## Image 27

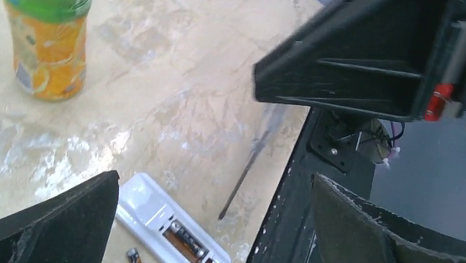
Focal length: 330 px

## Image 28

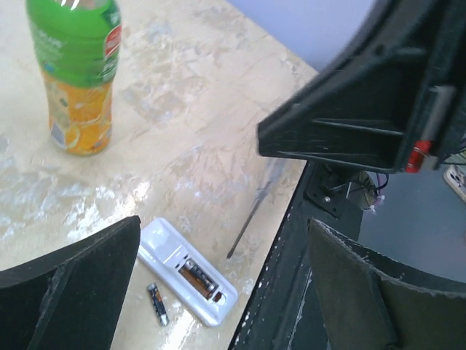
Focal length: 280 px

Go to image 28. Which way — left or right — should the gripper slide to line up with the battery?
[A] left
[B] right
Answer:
[A]
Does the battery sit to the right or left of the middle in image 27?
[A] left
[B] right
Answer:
[A]
